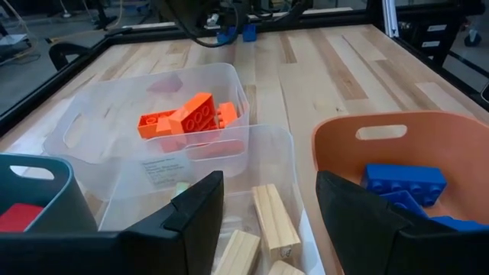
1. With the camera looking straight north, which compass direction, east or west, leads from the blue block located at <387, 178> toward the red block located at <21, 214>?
west
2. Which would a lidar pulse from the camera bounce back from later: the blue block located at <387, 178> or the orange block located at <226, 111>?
the orange block
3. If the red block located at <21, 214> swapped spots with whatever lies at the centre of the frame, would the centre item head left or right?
left
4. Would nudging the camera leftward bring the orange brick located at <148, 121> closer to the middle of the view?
yes
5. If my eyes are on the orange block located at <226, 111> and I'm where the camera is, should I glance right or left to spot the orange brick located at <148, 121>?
left
